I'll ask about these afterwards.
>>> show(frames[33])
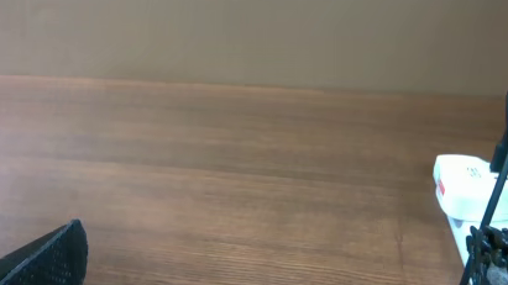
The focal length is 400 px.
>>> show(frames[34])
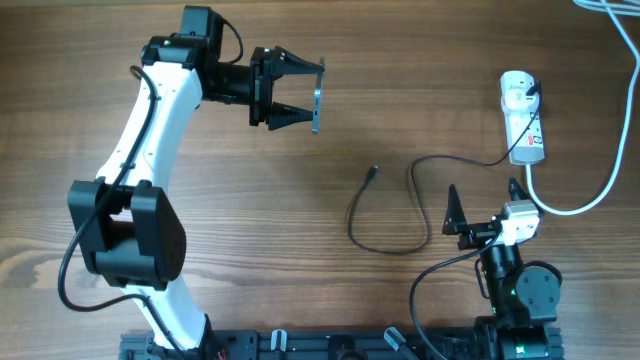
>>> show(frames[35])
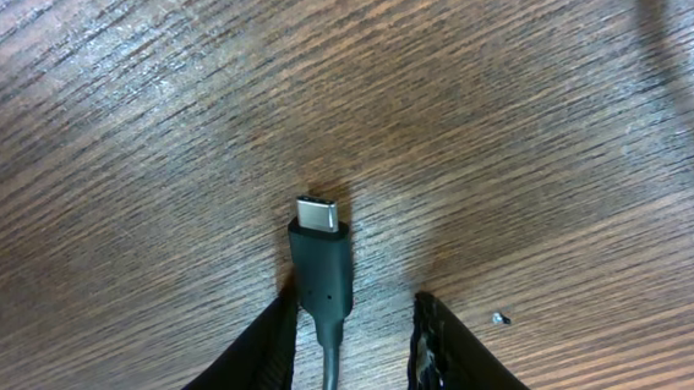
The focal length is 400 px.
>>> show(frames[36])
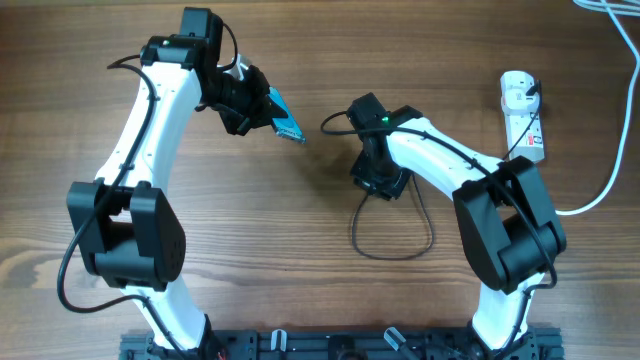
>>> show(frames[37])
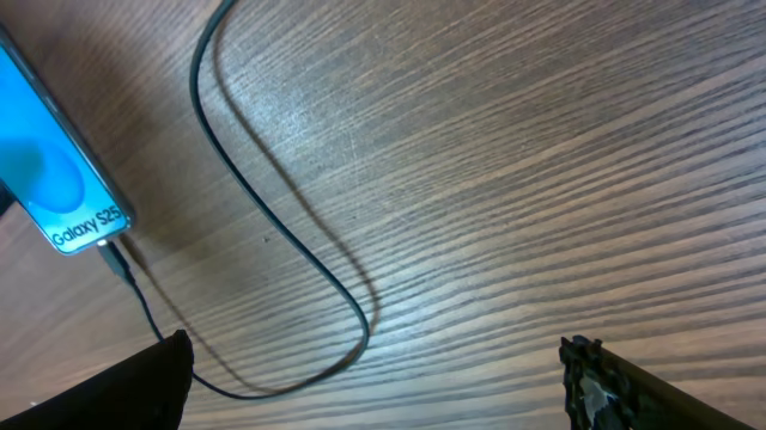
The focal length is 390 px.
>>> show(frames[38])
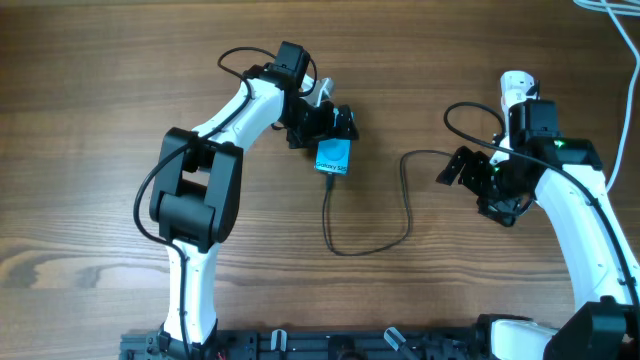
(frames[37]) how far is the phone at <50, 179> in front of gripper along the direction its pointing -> The phone at <50, 179>: 6.5 in.
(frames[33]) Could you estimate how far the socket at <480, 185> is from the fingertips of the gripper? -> The fingertips are 11.2 in from the socket at <480, 185>.
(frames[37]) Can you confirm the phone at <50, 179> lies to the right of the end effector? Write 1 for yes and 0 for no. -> 0
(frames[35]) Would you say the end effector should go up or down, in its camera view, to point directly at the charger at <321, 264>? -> Camera frame says up.
